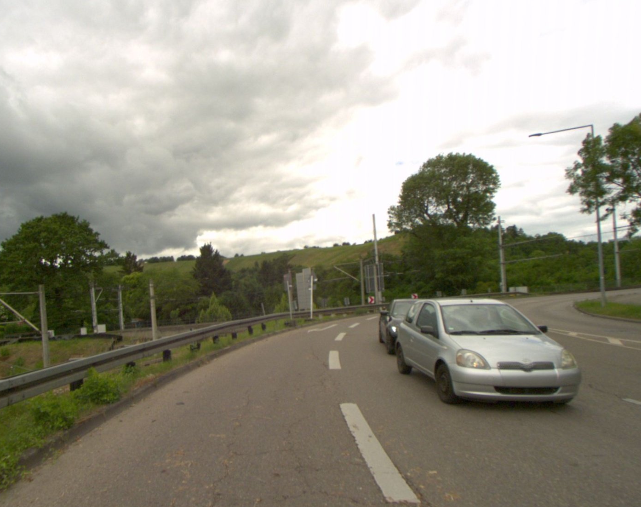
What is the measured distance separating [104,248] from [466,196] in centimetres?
6074

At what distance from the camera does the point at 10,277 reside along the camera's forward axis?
53.6m

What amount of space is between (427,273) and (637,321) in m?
58.9

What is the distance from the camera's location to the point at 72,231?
2369 inches

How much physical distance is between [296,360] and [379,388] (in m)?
3.92

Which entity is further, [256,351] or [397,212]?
[397,212]

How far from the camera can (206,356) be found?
10.9 meters

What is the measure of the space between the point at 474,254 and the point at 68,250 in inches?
2492

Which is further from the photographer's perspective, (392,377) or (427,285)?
(427,285)

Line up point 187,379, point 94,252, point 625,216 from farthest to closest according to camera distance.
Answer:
point 94,252 > point 625,216 > point 187,379

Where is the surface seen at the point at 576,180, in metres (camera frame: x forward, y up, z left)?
(24.26, 3.40, -12.35)

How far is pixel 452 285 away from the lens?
79.7 meters

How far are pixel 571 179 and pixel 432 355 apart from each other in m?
21.0

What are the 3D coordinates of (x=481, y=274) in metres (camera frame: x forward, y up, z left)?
(73.89, -3.93, -25.05)

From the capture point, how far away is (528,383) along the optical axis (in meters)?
5.65

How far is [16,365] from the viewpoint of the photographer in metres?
40.0

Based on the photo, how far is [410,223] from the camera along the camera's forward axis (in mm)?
78238

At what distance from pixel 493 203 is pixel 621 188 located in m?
54.6

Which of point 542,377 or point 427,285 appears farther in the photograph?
point 427,285

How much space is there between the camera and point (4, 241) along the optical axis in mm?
58447

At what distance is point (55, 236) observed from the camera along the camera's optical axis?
56037 mm

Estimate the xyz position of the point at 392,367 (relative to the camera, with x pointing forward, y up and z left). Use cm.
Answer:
(1025, -277, -163)

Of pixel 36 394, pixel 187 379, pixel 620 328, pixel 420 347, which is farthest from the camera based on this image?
pixel 620 328
